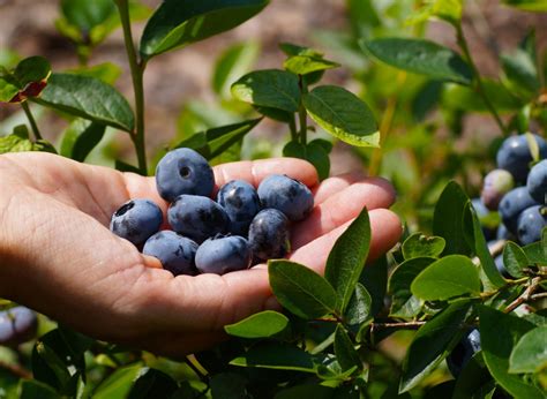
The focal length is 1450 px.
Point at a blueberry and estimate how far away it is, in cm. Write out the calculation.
Pixel: (197, 217)
Edges: (169, 210), (229, 224)
Apparent span = sqrt((229 - 169)**2 + (224 - 210)**2) = 62 px
Actual span ~ 1.8 cm
Depth = focal length * actual span / apparent span = 1450 * 1.8 / 62 = 42.1 cm
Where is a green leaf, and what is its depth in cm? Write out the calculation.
Pixel: (420, 58)
Edges: (360, 42), (472, 73)
Apparent span = sqrt((472 - 360)**2 + (73 - 42)**2) = 116 px
Actual span ~ 3.9 cm
Depth = focal length * actual span / apparent span = 1450 * 3.9 / 116 = 48.8 cm
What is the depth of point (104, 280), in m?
0.38
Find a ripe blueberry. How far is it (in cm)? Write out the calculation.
Pixel: (184, 174)
Edges: (156, 175), (212, 174)
Apparent span = sqrt((212 - 156)**2 + (175 - 174)**2) = 56 px
Actual span ~ 1.7 cm
Depth = focal length * actual span / apparent span = 1450 * 1.7 / 56 = 44.0 cm
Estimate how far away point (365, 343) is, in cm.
37.8
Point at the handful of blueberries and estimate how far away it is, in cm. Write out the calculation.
Pixel: (209, 219)
Edges: (112, 219), (311, 210)
Apparent span = sqrt((311 - 112)**2 + (219 - 210)**2) = 199 px
Actual span ~ 5.8 cm
Depth = focal length * actual span / apparent span = 1450 * 5.8 / 199 = 42.3 cm
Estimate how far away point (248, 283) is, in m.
0.38
